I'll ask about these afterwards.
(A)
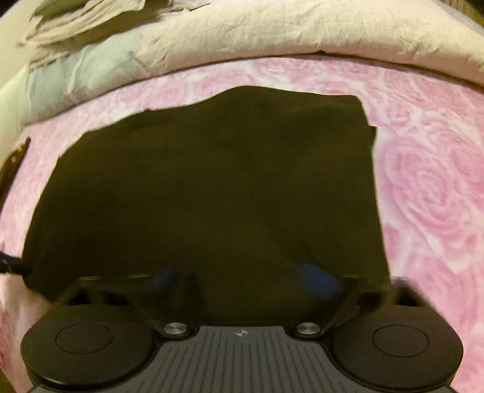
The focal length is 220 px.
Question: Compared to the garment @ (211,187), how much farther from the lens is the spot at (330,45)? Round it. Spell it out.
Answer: five centimetres

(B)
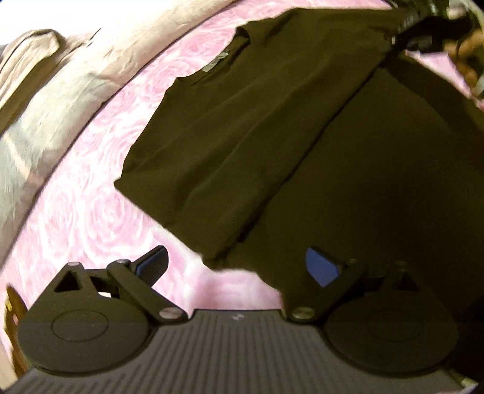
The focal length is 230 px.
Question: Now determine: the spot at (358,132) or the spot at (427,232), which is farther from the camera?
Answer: the spot at (358,132)

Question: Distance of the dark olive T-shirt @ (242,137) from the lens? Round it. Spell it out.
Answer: twenty-seven centimetres

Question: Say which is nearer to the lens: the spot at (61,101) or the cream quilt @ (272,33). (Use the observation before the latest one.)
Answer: the cream quilt @ (272,33)

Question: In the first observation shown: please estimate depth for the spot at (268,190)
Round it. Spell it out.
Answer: twenty-one centimetres

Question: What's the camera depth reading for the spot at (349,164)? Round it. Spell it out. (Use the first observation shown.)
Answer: twenty centimetres

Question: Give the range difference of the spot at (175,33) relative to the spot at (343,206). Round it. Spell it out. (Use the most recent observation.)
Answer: fifteen centimetres

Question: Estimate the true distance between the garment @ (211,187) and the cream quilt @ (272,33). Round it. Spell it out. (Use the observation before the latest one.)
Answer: thirty centimetres

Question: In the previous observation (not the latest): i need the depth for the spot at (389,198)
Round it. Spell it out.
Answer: eighteen centimetres

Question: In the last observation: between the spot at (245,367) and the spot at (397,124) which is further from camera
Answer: the spot at (397,124)

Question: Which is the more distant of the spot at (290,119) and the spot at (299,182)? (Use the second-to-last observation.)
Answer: the spot at (290,119)

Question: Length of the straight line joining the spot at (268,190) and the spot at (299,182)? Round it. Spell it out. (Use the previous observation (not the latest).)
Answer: three centimetres

